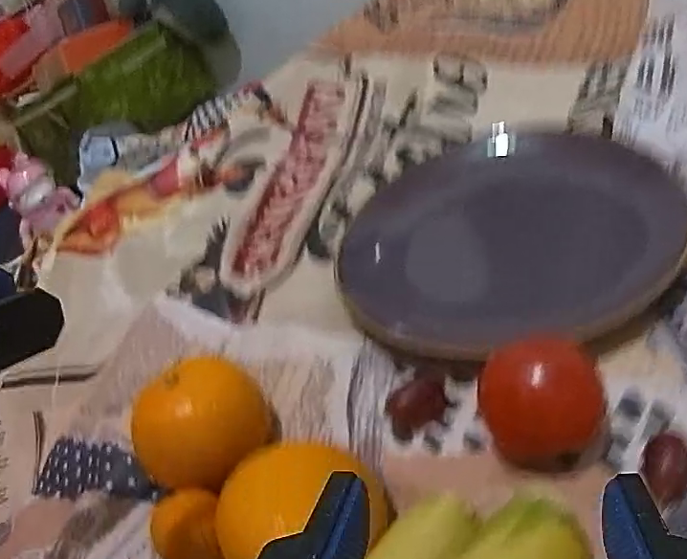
Quick one: the surface at (x=603, y=373) nearer the lens than the surface at (x=280, y=42)? Yes or no?
Yes.
Give me the depth of the surface at (x=380, y=363). Measure in centimetres. Just the number.
28.2
What's the distance from my viewpoint to the surface at (x=177, y=225), in centimetres? Just the number.
43.4
From the camera, how far is the surface at (x=406, y=10), in centimetres? Just the number.
59.1
In this photo, does the surface at (x=231, y=202) lie less than 30 cm from the point the shot was taken from? Yes or no?
No.
distance camera the surface at (x=396, y=63)
Measure in centimetres. Just the number.
54.6
Can you measure the surface at (x=177, y=225) to the surface at (x=406, y=10), in centimetres? Just the number.
34.5
What is the Euclidean distance between the surface at (x=380, y=363) and the surface at (x=603, y=373), in centimetres? Just the number.
10.5
